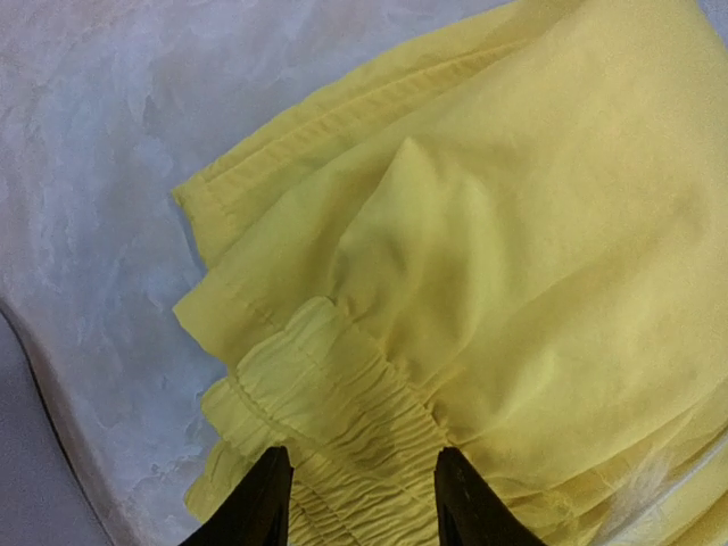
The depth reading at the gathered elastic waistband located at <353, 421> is 4.1in.
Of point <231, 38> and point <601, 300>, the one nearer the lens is point <601, 300>.
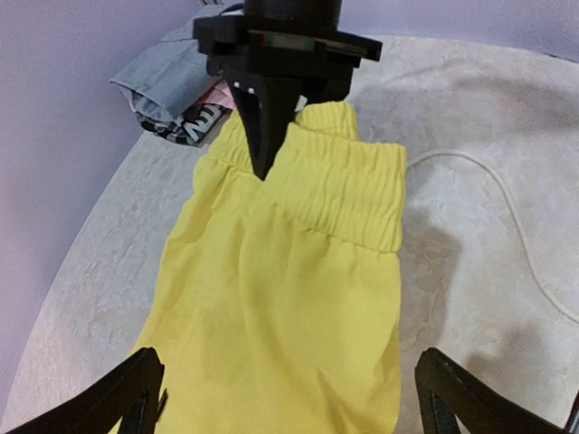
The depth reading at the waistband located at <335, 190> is 5.7in.
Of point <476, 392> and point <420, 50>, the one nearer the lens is point <476, 392>.
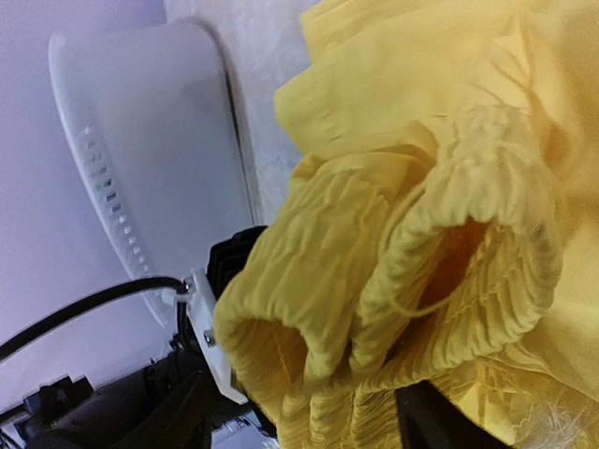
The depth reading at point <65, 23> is 11.9in.
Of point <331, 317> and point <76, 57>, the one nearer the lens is point <331, 317>.
